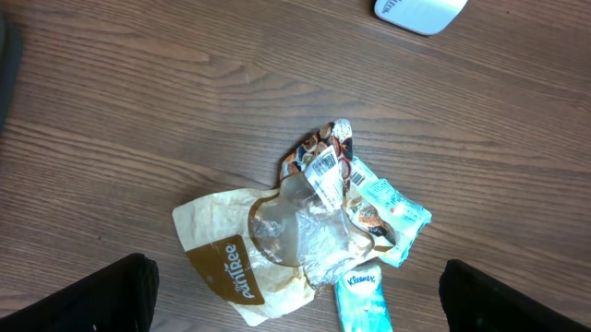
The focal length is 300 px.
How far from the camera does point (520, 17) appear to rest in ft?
1.31

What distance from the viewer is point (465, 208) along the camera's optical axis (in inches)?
14.44

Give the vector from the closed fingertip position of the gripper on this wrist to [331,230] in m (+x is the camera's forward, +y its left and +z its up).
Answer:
(0.191, -0.033, -0.026)

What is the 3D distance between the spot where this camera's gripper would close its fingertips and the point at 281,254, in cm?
19.0

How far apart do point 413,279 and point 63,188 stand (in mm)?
392

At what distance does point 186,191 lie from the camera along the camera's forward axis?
0.32 meters

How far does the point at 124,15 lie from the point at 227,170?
201 mm

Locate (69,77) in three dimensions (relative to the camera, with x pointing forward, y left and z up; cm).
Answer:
(30.8, 23.7, 9.4)

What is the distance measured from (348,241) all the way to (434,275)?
0.470 ft

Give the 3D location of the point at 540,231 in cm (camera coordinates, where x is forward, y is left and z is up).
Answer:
(38.1, -31.2, -8.2)

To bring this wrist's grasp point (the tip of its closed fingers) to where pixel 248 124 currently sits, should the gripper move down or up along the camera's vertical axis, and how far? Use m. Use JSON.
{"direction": "up", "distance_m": 0.081}

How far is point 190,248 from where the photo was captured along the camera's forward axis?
11.22 inches

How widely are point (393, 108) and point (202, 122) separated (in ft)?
0.73

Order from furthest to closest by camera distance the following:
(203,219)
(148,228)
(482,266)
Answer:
1. (482,266)
2. (148,228)
3. (203,219)

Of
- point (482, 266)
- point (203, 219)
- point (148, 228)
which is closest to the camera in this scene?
point (203, 219)

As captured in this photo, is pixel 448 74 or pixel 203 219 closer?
pixel 203 219

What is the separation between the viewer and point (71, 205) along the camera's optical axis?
0.987 ft

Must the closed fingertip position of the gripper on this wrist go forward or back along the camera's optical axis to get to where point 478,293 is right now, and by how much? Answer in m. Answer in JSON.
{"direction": "back", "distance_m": 0.019}

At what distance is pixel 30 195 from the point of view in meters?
0.30

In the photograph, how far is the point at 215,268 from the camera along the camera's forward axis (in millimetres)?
276

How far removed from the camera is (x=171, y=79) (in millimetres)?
324

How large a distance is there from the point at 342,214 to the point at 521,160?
0.27 metres

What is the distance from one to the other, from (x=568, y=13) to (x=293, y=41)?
1.285 ft

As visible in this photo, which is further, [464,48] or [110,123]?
[464,48]

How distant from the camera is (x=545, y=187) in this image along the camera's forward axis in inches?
15.24

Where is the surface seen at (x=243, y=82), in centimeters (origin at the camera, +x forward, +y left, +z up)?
(33.5, 6.1, 9.5)
